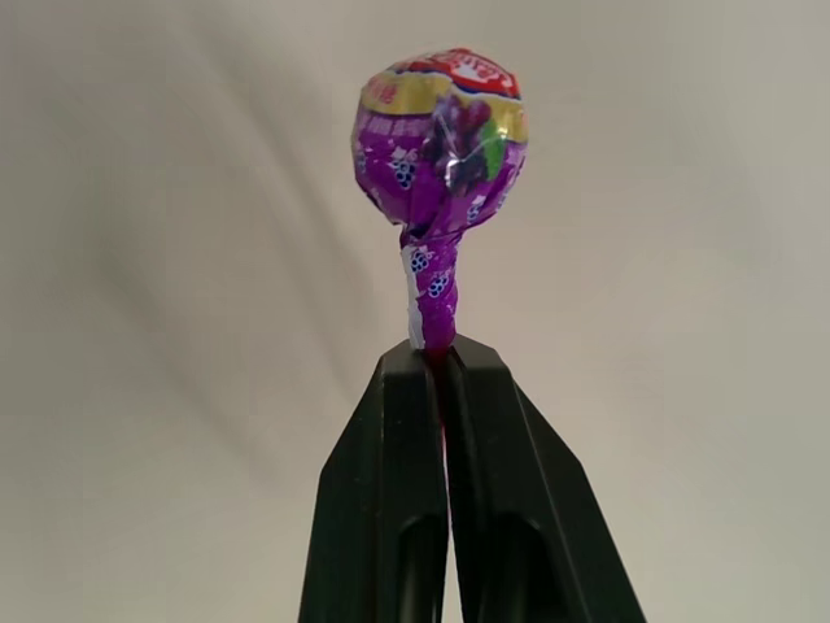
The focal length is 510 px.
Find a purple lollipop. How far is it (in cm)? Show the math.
Position in the image: (441, 130)
Edges: (354, 163), (489, 218)
Span in the image = √((489 - 354)² + (218 - 163)²) = 146 px
Real span ≈ 2.2 cm
Distance from the camera = focal length × real span / span in the image = 510 × 2.2 / 146 = 7.7 cm
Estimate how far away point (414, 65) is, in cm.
7.2
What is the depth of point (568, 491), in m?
0.06
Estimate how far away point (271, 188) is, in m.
0.15
